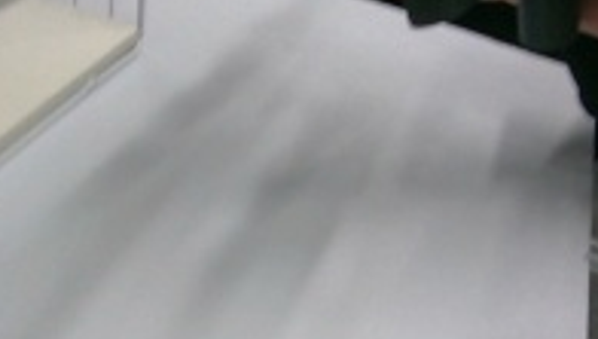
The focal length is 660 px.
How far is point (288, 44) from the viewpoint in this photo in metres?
0.443

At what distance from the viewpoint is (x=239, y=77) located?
0.400 m

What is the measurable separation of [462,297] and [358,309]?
0.163 ft

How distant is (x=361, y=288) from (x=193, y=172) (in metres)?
0.101

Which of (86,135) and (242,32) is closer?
(86,135)

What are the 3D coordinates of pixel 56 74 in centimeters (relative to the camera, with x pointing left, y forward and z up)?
(13.0, 34.6, 5.1)

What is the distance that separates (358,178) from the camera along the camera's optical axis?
34.8 centimetres

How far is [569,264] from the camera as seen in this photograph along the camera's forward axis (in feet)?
1.075

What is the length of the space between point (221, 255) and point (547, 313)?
0.479 feet

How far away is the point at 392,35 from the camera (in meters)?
0.479

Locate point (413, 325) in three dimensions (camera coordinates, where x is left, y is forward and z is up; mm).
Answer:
(-47, 280, -65)

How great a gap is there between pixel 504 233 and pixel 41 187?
225 mm

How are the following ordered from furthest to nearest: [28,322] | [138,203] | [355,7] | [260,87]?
[355,7]
[260,87]
[138,203]
[28,322]

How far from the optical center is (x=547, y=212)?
1.170ft

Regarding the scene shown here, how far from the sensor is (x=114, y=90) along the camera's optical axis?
1.208ft

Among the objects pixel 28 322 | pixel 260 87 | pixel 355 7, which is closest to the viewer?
pixel 28 322

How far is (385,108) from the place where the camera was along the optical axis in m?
0.404

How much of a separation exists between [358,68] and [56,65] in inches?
7.41

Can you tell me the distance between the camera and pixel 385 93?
16.46 inches

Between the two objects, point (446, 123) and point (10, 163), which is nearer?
point (10, 163)

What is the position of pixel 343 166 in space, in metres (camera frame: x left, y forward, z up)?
(-0.022, 0.354, 0.001)

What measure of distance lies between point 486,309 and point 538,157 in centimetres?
13.2

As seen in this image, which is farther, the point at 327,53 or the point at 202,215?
the point at 327,53
